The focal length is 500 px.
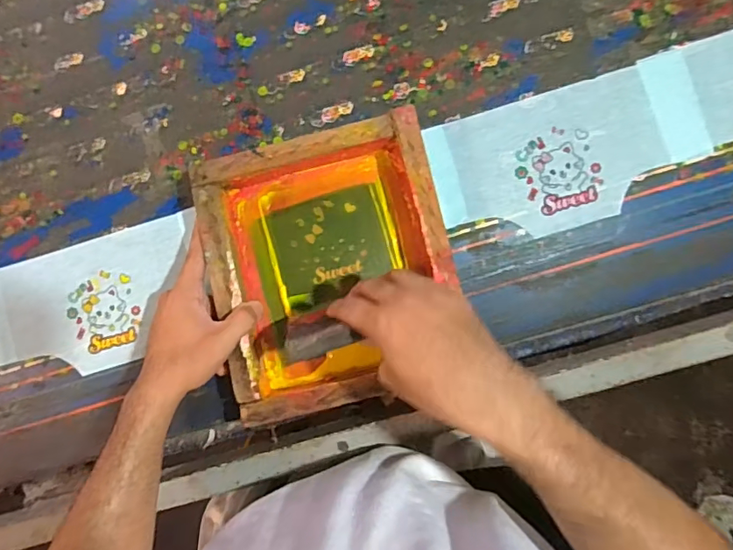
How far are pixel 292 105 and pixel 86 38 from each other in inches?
9.69

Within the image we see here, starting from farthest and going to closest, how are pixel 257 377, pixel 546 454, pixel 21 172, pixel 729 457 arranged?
pixel 729 457 > pixel 21 172 > pixel 257 377 > pixel 546 454

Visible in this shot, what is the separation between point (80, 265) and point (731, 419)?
1.598 metres

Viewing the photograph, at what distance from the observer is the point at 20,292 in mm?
511

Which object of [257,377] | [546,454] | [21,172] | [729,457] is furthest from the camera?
[729,457]

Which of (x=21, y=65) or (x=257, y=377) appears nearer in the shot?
(x=257, y=377)

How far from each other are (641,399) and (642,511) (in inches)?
47.15

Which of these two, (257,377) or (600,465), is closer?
(600,465)

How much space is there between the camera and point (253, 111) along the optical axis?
1.707 feet

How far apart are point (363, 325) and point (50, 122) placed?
0.425 meters

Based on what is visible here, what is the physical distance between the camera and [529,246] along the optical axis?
0.513 m

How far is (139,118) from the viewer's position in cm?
52.0

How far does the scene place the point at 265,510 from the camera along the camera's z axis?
43.3 centimetres

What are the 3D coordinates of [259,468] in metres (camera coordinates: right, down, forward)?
(-0.113, 0.203, 0.512)

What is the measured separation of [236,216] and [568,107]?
350mm

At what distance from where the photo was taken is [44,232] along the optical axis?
0.514 metres

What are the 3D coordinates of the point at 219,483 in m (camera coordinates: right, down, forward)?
(-0.158, 0.222, 0.518)

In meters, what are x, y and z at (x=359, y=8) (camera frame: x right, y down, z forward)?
(-0.010, -0.278, 0.523)

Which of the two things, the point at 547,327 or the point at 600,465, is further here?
the point at 547,327

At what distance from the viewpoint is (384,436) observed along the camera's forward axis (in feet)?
1.688

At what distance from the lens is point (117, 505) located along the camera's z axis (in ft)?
1.287

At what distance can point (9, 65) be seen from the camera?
0.522 meters

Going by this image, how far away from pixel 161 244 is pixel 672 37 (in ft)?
1.803
